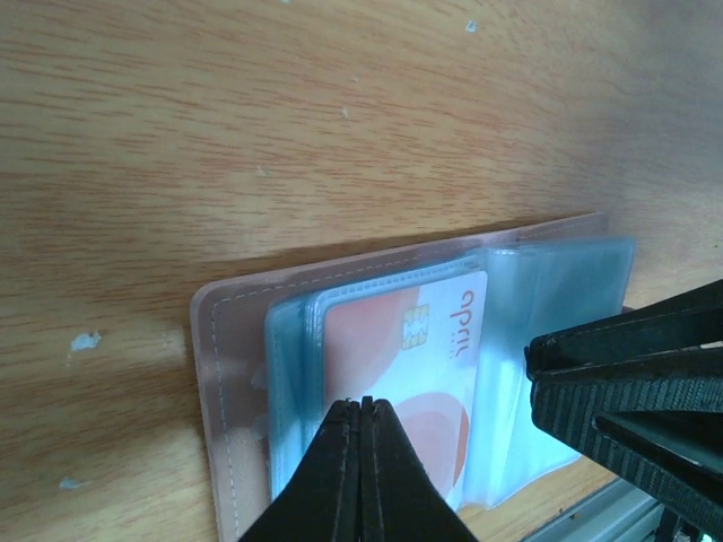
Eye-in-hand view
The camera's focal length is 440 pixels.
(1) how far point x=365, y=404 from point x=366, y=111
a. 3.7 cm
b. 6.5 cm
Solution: b
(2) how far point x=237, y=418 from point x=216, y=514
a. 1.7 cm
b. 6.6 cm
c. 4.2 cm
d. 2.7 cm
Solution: d
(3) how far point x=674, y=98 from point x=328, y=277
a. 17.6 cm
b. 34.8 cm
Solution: a
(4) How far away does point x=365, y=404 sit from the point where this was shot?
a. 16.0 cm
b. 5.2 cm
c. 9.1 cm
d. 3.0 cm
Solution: c
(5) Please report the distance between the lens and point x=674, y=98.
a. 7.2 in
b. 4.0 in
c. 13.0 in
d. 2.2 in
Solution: a
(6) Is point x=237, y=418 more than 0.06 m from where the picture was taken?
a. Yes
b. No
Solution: a
